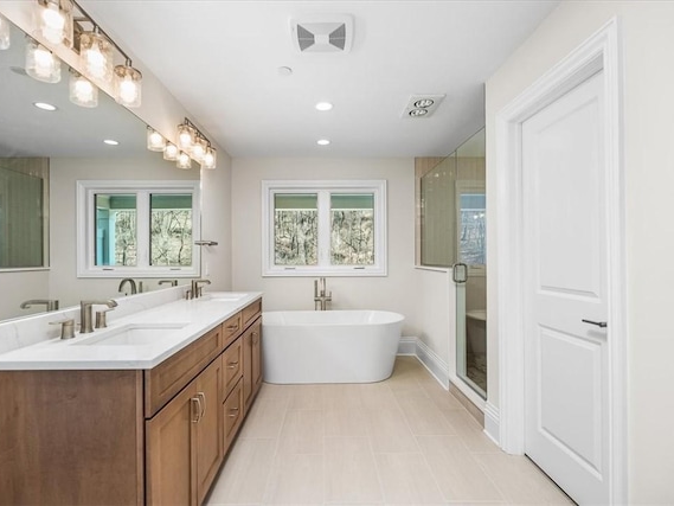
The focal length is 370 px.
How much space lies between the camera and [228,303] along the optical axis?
2.66 meters

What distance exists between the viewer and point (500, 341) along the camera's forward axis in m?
2.34

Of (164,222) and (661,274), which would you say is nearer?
(661,274)

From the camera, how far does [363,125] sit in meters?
3.38

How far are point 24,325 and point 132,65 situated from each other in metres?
1.60

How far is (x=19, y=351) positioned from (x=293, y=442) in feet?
5.46

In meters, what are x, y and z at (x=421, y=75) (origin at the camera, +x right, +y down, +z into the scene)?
(0.56, -1.19, 2.48)

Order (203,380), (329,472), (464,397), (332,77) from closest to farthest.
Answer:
1. (203,380)
2. (329,472)
3. (332,77)
4. (464,397)

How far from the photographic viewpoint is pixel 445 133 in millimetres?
3696

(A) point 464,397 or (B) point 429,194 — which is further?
(B) point 429,194

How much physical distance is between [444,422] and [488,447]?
0.39m

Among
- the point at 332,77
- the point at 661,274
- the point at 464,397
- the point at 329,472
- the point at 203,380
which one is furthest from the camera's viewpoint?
the point at 464,397

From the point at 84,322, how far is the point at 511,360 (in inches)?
92.8

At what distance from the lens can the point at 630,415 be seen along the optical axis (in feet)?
4.62

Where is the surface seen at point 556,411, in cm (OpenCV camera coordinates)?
(117, 85, 201)

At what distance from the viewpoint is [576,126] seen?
5.99 feet

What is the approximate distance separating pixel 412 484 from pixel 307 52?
8.16ft

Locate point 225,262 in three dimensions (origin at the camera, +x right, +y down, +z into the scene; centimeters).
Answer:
(-127, 11, 412)

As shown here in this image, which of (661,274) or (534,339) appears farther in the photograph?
(534,339)

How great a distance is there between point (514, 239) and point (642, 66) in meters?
1.11

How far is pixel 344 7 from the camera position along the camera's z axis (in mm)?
1779

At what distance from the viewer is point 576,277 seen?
6.05 ft

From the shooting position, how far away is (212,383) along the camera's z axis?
189 cm
